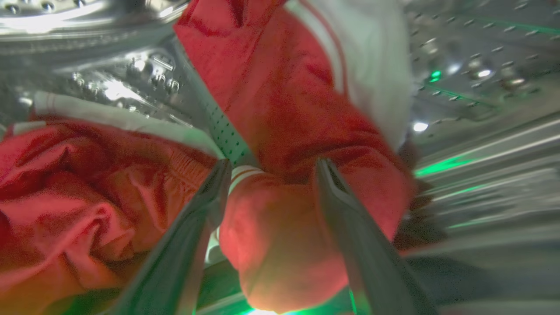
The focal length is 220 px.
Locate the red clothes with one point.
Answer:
(301, 110)

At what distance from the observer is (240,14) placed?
0.197 meters

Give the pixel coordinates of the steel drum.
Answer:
(472,39)

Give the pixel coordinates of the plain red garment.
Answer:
(87, 183)

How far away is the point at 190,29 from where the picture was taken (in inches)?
7.90

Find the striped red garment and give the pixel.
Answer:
[284,105]
